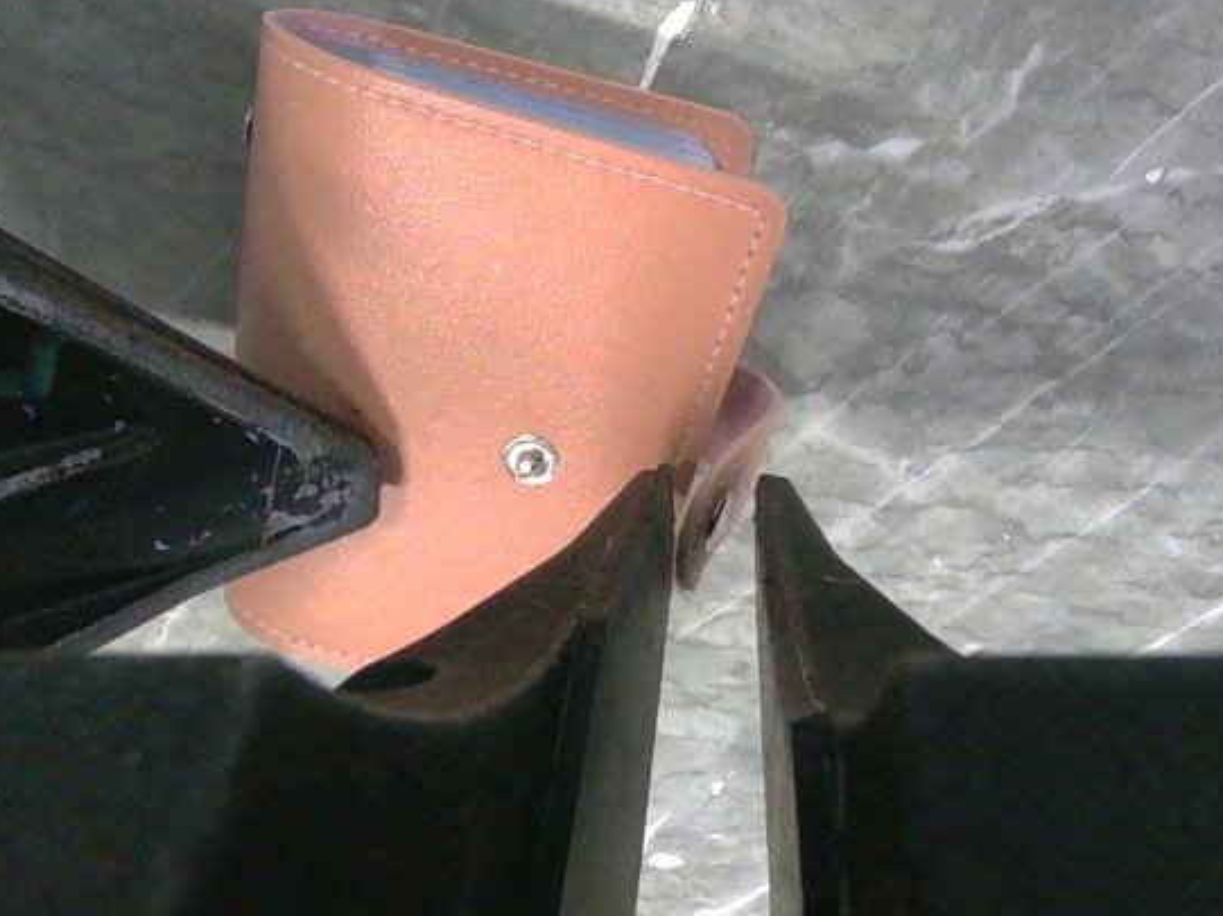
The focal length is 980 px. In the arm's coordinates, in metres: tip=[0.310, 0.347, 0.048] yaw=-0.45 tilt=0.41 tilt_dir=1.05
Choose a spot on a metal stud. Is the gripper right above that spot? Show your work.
Metal stud: pixel (527, 453)
Going straight down, the gripper lands at: (710, 457)
Offset right in the image ≈ -0.029 m
Offset up in the image ≈ 0.004 m
Image right, in the arm's axes = (cos(yaw), sin(yaw)) = (cos(-0.45), sin(-0.45)) = (0.900, -0.435)
Image up, in the arm's axes = (-sin(yaw), cos(yaw)) = (0.435, 0.900)
Move = offset right · image right + offset up · image up = -0.029 · (0.900, -0.435) + 0.004 · (0.435, 0.900) = (-0.024, 0.016) m
New position = tip + move = (0.310, 0.347) + (-0.024, 0.016) = (0.286, 0.363) m
Distance to move = √((-0.024)² + 0.016²) = 0.029 m
Lined up (within 0.02 m)? 0.029 ≥ 0.02, so no
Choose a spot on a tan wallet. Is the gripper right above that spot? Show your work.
Tan wallet: pixel (507, 270)
Going straight down, the gripper lands at: (710, 457)
Offset right in the image ≈ -0.028 m
Offset up in the image ≈ 0.034 m
Image right, in the arm's axes = (cos(yaw), sin(yaw)) = (cos(-0.45), sin(-0.45)) = (0.900, -0.435)
Image up, in the arm's axes = (-sin(yaw), cos(yaw)) = (0.435, 0.900)
Move = offset right · image right + offset up · image up = -0.028 · (0.900, -0.435) + 0.034 · (0.435, 0.900) = (-0.010, 0.043) m
New position = tip + move = (0.310, 0.347) + (-0.010, 0.043) = (0.300, 0.390) m
Distance to move = √((-0.010)² + 0.043²) = 0.044 m
Lined up (within 0.02 m)? 0.044 ≥ 0.02, so no
